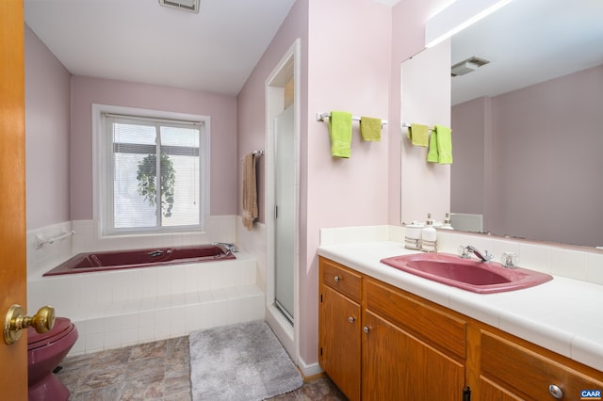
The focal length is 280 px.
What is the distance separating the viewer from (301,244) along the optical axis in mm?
1863

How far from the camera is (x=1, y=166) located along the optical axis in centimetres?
54

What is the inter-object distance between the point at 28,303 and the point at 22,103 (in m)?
2.43

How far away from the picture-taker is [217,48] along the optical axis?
2.65 meters

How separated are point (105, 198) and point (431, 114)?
144 inches

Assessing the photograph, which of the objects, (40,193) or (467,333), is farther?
(40,193)

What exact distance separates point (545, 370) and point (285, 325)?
71.4 inches

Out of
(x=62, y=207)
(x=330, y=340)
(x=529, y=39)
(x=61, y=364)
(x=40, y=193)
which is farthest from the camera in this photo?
(x=62, y=207)

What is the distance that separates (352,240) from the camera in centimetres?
187

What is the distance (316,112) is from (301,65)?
0.35 m

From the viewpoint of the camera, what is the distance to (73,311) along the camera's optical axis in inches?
91.6

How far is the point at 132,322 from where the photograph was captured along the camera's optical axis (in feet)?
7.57

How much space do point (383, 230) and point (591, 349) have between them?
54.2 inches

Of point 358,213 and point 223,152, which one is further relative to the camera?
point 223,152

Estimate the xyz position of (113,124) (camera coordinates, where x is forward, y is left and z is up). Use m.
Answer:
(3.45, 2.32, 0.94)

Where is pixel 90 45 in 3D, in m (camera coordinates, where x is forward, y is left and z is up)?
(2.59, 1.95, 1.44)

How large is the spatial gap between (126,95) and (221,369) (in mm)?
3254

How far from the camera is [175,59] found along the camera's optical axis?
2854 mm

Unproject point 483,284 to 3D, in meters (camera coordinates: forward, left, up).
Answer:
(1.26, -0.83, -0.38)

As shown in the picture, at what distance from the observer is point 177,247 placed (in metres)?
3.57

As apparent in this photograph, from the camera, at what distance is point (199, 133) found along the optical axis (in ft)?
12.6

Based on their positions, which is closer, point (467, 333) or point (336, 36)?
point (467, 333)

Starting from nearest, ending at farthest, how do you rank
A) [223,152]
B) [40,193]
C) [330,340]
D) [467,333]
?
[467,333]
[330,340]
[40,193]
[223,152]
